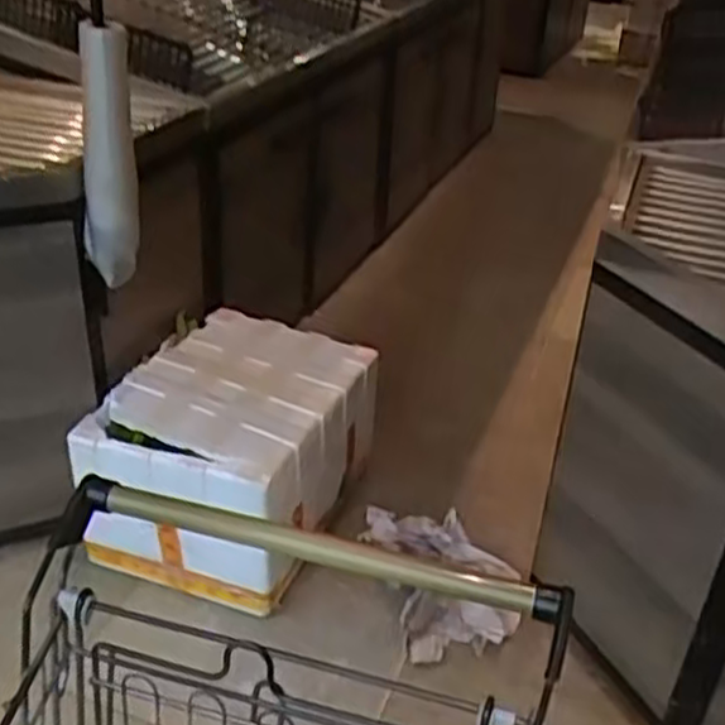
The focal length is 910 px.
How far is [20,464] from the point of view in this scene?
208.1 centimetres

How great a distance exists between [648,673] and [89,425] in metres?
1.271

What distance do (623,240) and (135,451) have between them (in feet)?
3.525

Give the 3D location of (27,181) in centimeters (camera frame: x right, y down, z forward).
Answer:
(-67.8, -36.6, 185.0)

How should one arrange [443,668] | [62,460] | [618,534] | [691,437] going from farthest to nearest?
[62,460]
[443,668]
[618,534]
[691,437]

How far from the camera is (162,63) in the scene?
8.027 feet

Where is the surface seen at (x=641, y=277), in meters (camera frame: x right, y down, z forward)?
(0.524, -0.160, 1.704)

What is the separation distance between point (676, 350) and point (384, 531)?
0.938m

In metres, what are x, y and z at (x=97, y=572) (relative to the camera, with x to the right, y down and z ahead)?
(-0.605, 0.481, 2.058)

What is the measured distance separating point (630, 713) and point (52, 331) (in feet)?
4.741

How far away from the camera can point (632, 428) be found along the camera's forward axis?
5.345 ft

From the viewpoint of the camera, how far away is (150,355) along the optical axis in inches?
90.06

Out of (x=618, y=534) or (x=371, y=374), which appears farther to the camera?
(x=371, y=374)

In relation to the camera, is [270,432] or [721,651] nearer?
[721,651]

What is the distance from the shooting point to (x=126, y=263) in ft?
6.245

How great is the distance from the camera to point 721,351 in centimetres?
143.7

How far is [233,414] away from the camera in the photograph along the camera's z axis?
2036 millimetres

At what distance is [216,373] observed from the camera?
2179mm

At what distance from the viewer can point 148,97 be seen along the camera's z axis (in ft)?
7.761

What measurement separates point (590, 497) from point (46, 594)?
1.178 meters

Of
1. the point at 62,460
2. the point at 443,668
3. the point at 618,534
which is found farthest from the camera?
the point at 62,460

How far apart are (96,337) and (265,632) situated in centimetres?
75.6

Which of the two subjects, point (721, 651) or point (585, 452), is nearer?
point (721, 651)
